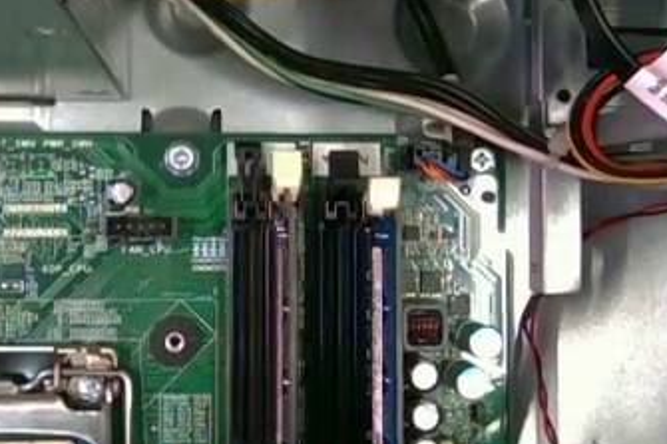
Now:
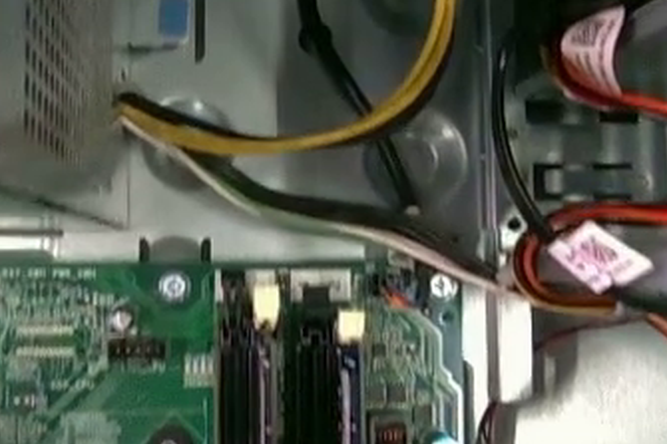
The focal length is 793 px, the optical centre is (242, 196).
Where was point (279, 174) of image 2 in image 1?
[301, 36]
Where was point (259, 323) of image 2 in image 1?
[278, 194]
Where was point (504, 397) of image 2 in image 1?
[549, 289]
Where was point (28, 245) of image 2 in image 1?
[17, 116]
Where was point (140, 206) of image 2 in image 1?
[142, 73]
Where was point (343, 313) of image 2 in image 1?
[375, 180]
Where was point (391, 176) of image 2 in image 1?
[425, 42]
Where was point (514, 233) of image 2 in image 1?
[565, 104]
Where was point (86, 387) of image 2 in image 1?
[82, 270]
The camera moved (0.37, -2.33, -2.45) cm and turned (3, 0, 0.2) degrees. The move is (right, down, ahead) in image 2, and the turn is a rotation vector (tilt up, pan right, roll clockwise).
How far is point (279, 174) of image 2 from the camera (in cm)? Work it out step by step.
In image 1: (301, 36)
Lens distortion: small
Without the rotation = (301, 36) rotated by (-3, 0, -0.2) degrees = (300, 79)
Disparity in y = 79 - 174 = -95 px
Pixels from centre = 79 - 196 = -117 px
Depth = (focal length * move down - pixels from centre * move ahead) / disparity = (793 * (-2.33) - (-117) * (-2.45)) / (-95) = (-1847.69 - 286.65) / (-95) = -2134.34 / (-95) = 22.5 cm
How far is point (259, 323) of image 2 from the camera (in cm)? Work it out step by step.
In image 1: (278, 194)
Lens distortion: small
Without the rotation = (278, 194) rotated by (-3, 0, -0.2) degrees = (278, 235)
Disparity in y = 235 - 323 = -88 px
Pixels from centre = 235 - 196 = 39 px
Depth = (focal length * move down - pixels from centre * move ahead) / disparity = (793 * (-2.33) - 39 * (-2.45)) / (-88) = (-1847.69 - (-95.55)) / (-88) = -1752.14 / (-88) = 19.9 cm
